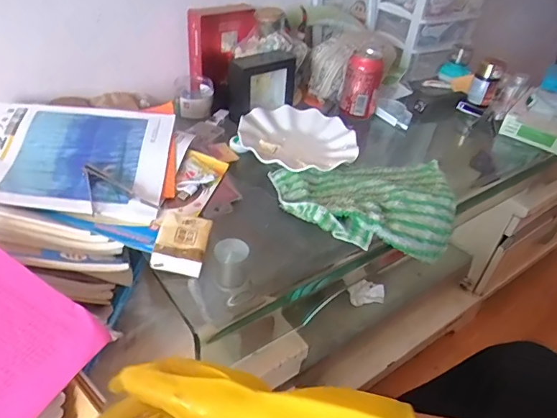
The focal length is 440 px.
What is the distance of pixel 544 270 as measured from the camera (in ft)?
3.861

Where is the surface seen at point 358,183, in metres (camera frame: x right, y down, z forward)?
(0.112, -0.037, 0.625)

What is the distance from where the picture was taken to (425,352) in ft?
3.246

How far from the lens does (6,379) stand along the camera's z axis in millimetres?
375

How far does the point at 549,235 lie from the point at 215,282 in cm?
89.7

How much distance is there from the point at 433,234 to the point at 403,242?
0.064m

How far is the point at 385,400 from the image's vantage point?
0.362 meters

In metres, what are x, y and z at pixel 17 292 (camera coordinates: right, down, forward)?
(-0.252, 0.080, 0.430)

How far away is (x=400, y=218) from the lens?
1.897ft

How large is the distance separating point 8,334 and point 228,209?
273 millimetres

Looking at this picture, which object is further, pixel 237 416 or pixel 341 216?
pixel 341 216

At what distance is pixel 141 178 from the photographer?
0.574m

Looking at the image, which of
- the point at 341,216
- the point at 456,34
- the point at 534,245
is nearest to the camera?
the point at 341,216

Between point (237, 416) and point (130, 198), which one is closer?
point (237, 416)

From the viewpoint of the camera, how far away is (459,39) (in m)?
0.944

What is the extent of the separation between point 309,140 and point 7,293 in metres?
0.478

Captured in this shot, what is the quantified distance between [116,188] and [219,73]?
35.3 cm

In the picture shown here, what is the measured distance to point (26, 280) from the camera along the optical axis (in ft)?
1.447

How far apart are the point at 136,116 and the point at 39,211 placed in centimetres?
19.6

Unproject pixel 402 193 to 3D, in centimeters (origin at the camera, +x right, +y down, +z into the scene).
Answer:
(17.0, -2.2, 60.5)

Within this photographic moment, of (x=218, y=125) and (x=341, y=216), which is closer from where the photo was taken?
(x=341, y=216)

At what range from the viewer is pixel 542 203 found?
0.884 metres

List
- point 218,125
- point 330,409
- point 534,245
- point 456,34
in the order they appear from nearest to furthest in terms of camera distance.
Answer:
point 330,409
point 218,125
point 456,34
point 534,245
